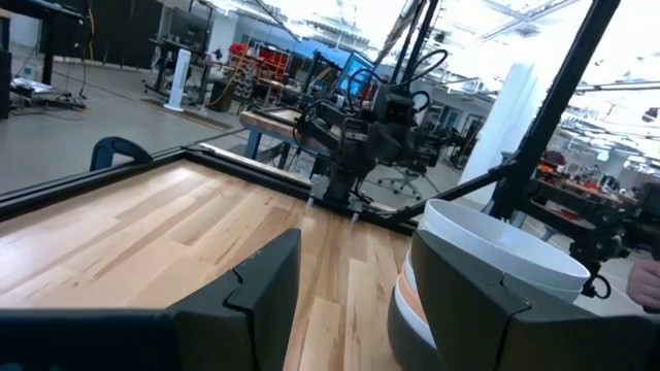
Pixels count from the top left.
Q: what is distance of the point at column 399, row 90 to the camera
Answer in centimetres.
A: 62.9 centimetres
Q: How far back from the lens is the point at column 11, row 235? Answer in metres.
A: 0.359 metres
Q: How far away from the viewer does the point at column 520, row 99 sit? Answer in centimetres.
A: 418.5 centimetres
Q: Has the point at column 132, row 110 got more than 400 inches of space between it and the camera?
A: nope
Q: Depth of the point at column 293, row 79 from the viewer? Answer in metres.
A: 5.331 metres
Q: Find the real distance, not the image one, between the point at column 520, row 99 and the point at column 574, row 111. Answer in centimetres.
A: 108.1 centimetres
